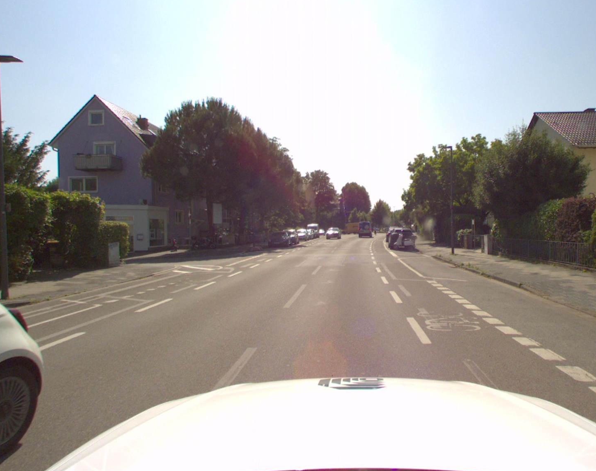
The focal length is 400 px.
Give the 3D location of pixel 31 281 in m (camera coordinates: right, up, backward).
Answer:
(-2.10, -0.36, -3.49)

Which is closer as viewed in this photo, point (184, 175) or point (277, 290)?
point (277, 290)

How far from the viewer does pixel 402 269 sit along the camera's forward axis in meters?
14.2

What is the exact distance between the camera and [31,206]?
14274 millimetres

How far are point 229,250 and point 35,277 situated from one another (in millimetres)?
26152

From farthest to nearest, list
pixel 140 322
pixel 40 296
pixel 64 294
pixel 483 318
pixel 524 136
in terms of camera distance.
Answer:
pixel 524 136 > pixel 140 322 > pixel 483 318 > pixel 64 294 > pixel 40 296

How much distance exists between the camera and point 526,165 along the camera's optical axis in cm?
1749

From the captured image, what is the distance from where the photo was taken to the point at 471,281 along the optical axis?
10.9 m

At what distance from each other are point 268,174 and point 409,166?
1360 centimetres

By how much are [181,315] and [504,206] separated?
17.0 metres

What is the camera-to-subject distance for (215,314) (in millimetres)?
7096

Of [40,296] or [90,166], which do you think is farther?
[90,166]

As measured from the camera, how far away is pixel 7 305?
10.4 feet

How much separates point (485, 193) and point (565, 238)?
709 centimetres

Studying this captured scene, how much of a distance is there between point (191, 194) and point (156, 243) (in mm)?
5120

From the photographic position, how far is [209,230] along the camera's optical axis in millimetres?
37096

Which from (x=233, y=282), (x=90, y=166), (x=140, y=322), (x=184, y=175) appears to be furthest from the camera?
(x=90, y=166)

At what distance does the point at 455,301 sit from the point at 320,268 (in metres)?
7.83

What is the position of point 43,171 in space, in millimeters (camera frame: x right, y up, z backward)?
(-11177, 2836, -19320)

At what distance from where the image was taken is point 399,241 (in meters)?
27.8

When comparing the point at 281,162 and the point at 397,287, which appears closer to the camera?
the point at 397,287

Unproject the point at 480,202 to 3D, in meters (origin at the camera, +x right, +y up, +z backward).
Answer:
(9.80, 1.75, -20.27)

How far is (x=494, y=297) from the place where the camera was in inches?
325
